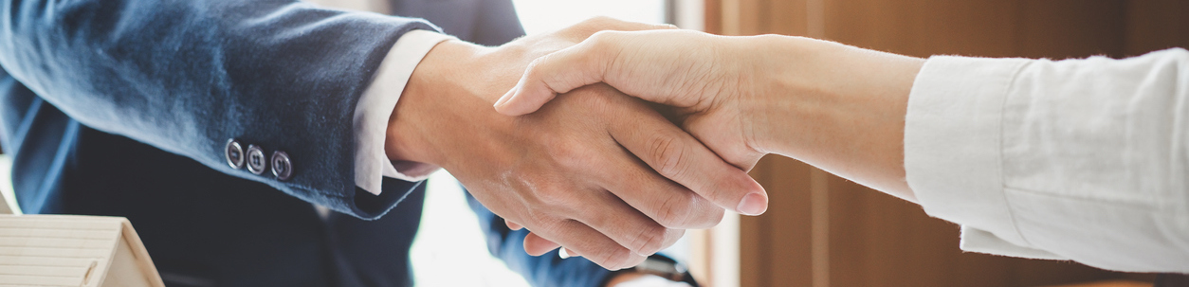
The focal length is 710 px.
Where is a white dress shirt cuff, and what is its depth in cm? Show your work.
Location: (963, 151)
Edge pixels: (944, 56), (982, 250)
Size in the image = √((982 − 944)² + (250 − 56)²) = 198 px
True size ≈ 10.3 cm
Depth = focal length × true size ÷ size in the image = 710 × 10.3 ÷ 198 = 36.9 cm
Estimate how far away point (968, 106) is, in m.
0.358
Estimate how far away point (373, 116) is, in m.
0.461
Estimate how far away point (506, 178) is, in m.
0.473
